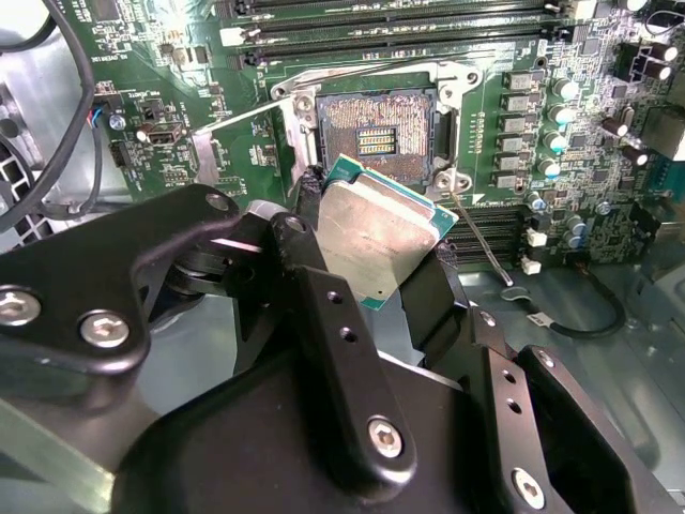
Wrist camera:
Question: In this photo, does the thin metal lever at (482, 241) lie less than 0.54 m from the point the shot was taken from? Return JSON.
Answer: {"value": true}

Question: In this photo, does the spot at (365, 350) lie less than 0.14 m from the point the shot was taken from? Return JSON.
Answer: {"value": true}

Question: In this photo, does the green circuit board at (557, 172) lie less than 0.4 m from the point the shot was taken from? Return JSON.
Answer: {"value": true}

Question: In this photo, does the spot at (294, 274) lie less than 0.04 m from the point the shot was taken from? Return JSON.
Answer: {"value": false}

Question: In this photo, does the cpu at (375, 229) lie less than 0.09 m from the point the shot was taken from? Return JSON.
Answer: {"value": false}

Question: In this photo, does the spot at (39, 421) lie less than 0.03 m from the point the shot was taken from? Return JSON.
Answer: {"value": false}

